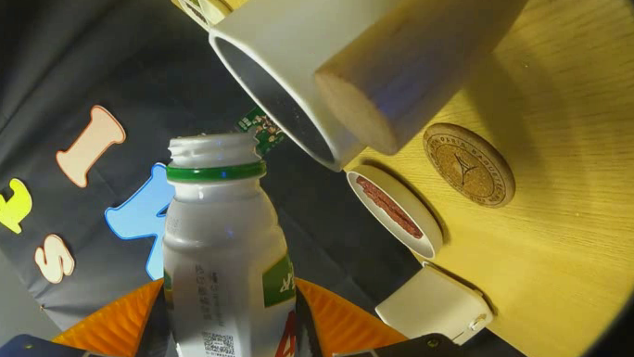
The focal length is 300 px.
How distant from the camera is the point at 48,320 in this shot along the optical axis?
692mm

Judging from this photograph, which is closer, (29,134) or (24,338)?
(24,338)

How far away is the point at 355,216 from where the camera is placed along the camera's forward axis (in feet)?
2.542

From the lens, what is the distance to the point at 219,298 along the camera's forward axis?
0.313 feet

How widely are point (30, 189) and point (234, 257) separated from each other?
1.051m

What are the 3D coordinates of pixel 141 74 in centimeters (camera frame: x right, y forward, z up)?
(-46.9, 68.7, 33.2)

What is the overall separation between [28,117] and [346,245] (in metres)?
1.055

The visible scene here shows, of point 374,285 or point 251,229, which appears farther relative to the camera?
point 374,285

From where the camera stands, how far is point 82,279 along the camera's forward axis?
70.3cm

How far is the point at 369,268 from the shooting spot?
0.788 m

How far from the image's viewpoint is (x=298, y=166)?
0.751 metres

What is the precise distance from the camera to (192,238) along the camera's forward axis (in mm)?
95

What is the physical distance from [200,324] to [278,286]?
3.5 centimetres

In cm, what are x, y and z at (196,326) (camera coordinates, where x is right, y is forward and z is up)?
(-4.2, 9.8, -6.7)

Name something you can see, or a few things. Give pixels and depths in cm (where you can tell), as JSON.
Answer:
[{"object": "bottle", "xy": [226, 280], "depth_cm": 9.5}, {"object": "white cup", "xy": [319, 48]}, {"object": "table", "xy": [560, 95]}, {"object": "round brown coaster", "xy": [469, 164]}]

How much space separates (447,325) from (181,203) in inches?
19.37

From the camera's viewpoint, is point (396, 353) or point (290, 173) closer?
point (396, 353)

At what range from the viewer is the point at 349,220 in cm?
77.4
